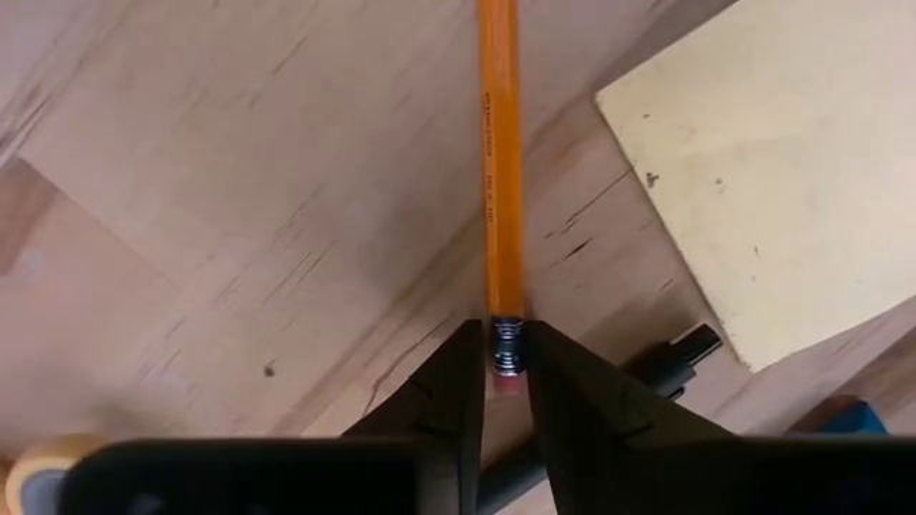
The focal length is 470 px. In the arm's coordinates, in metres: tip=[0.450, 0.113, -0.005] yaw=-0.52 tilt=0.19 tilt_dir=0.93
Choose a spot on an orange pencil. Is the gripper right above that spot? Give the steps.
Orange pencil: at (500, 172)
Going straight down, the gripper lands at: (511, 337)
Gap right in the image ≈ -0.004 m
Gap up in the image ≈ 0.038 m
Image right, in the arm's axes = (cos(yaw), sin(yaw)) = (cos(-0.52), sin(-0.52)) = (0.868, -0.497)
Image up, in the arm's axes = (-sin(yaw), cos(yaw)) = (0.497, 0.868)
Move = gap right × image right + gap up × image up = -0.004 × (0.868, -0.497) + 0.038 × (0.497, 0.868) = (0.015, 0.035) m
Goal = tip + move = (0.450, 0.113) + (0.015, 0.035) = (0.465, 0.148) m
Distance to move = √(0.015² + 0.035²) = 0.038 m
Lined up (within 0.02 m)? 0.038 ≥ 0.02, so no
